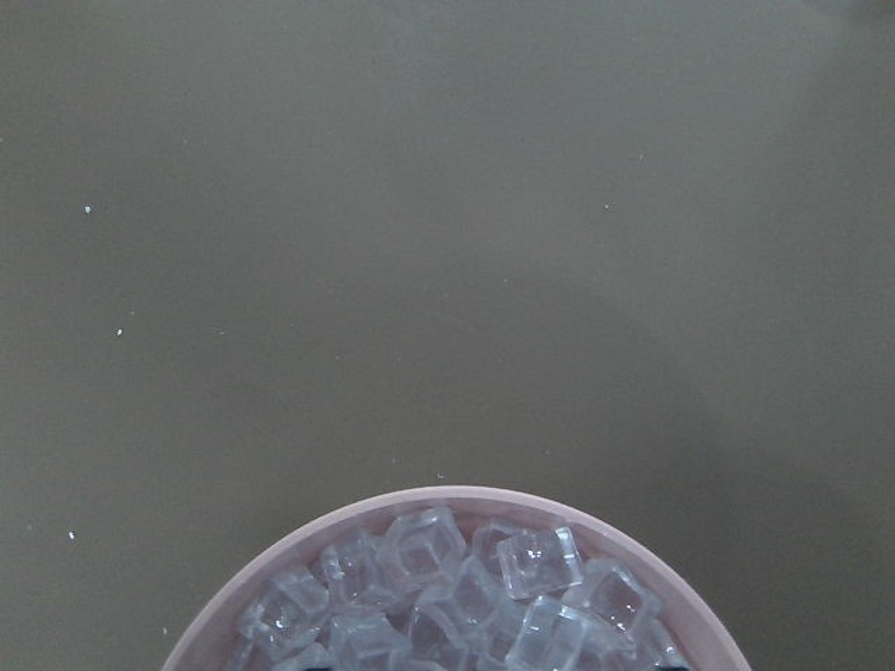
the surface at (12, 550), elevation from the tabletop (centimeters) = 0.0
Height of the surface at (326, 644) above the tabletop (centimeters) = 6.8
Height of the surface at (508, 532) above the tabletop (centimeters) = 7.1
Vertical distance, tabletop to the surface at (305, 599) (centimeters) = 7.2
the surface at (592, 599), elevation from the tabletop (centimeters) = 7.6
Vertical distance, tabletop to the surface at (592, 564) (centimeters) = 7.9
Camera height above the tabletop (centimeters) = 30.4
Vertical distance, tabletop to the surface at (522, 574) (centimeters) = 7.9
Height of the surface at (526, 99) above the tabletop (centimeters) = 0.0
